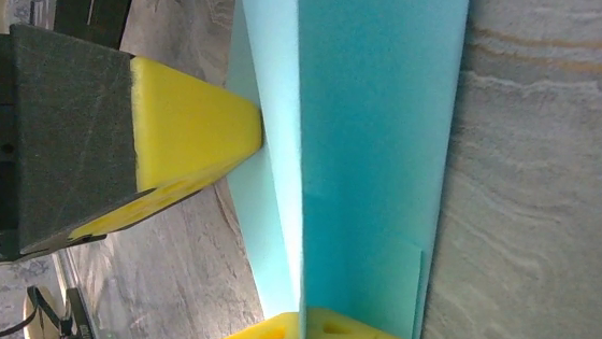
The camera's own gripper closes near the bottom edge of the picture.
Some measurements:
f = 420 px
**If I want the jaws centered on the light-blue paper located at column 348, row 26 vertically in the wrist view, how far up or down do I go? Round it. Don't use digits.**
Up six centimetres

**Left or right: which way must the jaws travel to line up with the light-blue paper located at column 348, row 26?**
Right

**How far away along the pointing direction is the light-blue paper located at column 348, row 26 from the gripper fingertips? Round it. Don't use digits.**
Three centimetres

